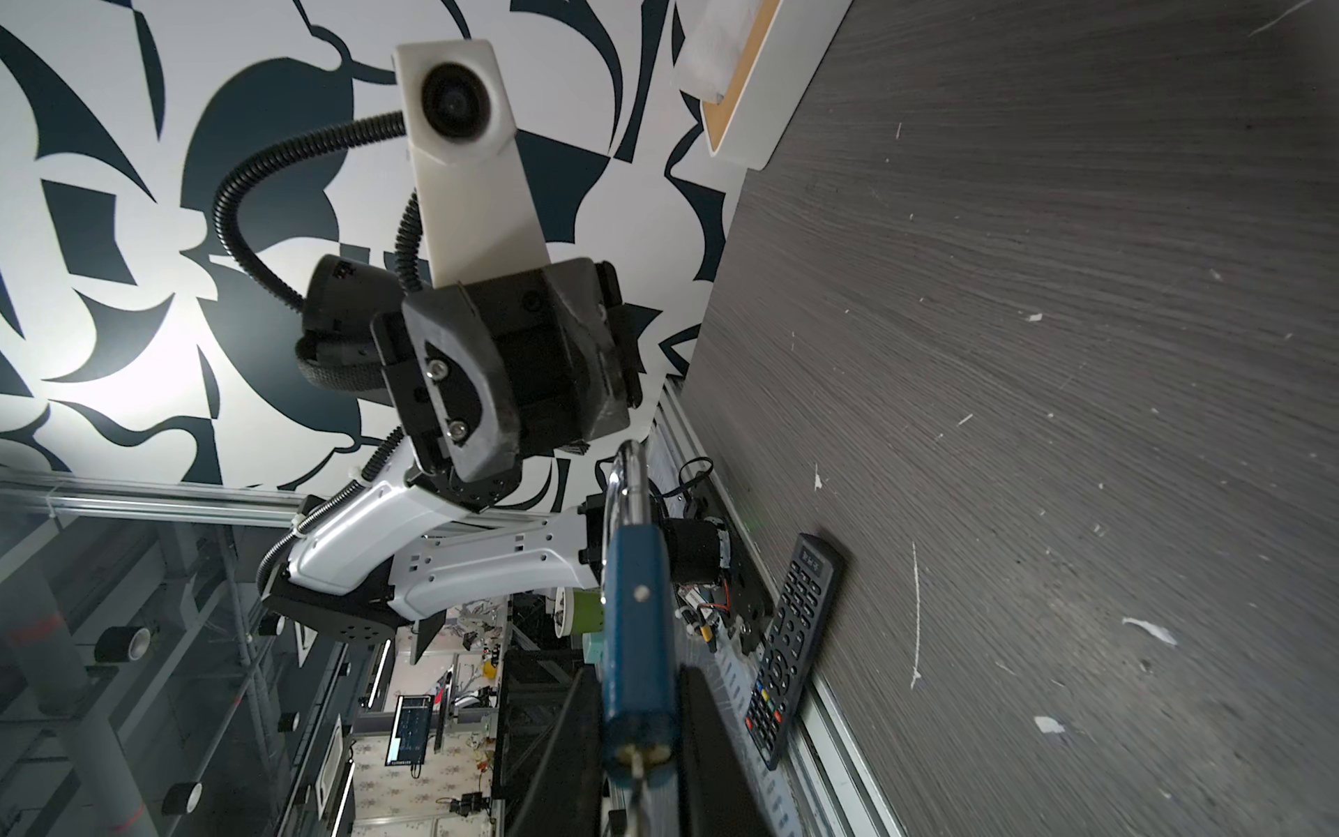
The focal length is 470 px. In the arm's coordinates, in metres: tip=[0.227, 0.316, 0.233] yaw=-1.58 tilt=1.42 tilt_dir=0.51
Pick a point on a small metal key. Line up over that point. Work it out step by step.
Small metal key: at (637, 767)
Spot straight below the gripper: (1275, 707)
Gap right in the image: about 0.024 m (as if seen from straight overhead; perspective puts the point's pixel left of the landing spot)
Gap up in the image: about -0.011 m
Image right, in the arm's axes = (cos(yaw), sin(yaw)) = (cos(-1.58), sin(-1.58)) = (-0.009, -1.000)
Image up, in the arm's axes = (-sin(yaw), cos(yaw)) = (1.000, -0.009)
Move = gap right * image right + gap up * image up = 0.024 * (-0.009, -1.000) + (-0.011) * (1.000, -0.009) = (-0.011, -0.024) m
Goal = tip + move = (0.227, 0.316) + (-0.011, -0.024) = (0.216, 0.292) m
Distance to move = sqrt((-0.011)^2 + (-0.024)^2) = 0.026 m
Lined up to begin with (within 0.02 m)? 0.026 >= 0.02, so no
